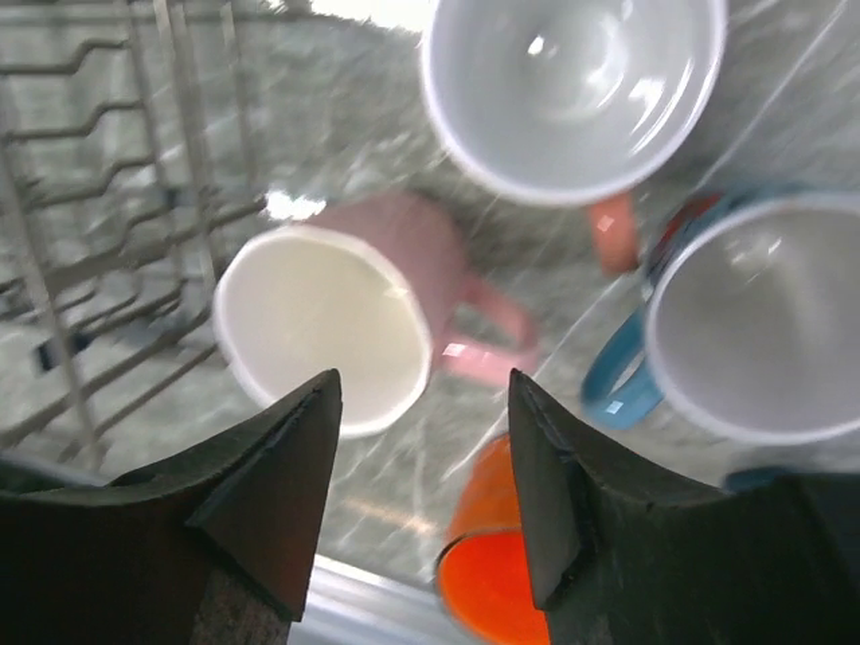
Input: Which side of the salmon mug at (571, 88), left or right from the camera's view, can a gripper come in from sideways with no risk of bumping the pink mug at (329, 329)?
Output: Right
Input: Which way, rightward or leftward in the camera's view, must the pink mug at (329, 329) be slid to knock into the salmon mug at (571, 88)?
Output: Rightward
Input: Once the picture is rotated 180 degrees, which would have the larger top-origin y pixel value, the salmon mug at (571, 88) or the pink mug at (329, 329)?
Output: The salmon mug
